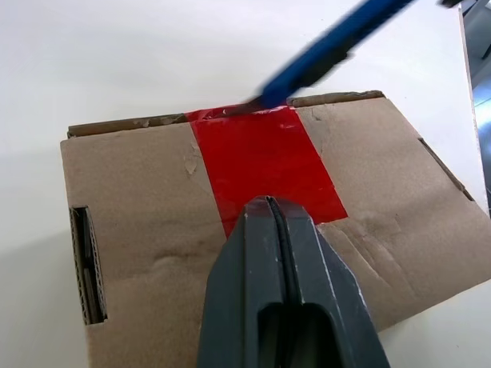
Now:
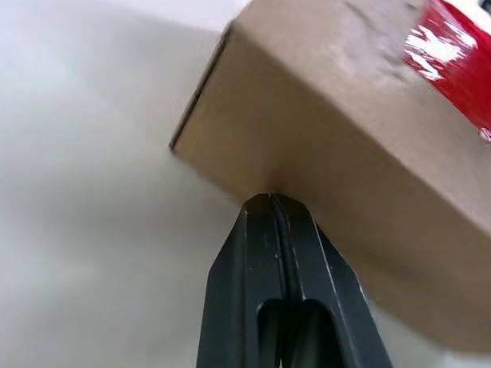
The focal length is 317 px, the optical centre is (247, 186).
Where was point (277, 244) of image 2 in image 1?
on the gripper
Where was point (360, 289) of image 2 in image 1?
on the gripper
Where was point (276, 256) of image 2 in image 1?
on the gripper
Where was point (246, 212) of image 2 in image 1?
on the gripper
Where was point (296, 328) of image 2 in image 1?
on the gripper
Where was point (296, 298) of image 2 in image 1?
on the gripper
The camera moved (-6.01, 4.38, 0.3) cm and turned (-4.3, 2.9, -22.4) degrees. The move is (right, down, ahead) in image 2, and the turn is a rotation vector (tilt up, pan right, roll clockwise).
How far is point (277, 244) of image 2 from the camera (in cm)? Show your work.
Same point in image 1: it moves with the camera, so can't triangulate
Depth by eye: about 6.5 cm
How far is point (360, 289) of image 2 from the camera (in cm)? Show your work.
Same point in image 1: it moves with the camera, so can't triangulate
Depth by eye: about 6.1 cm
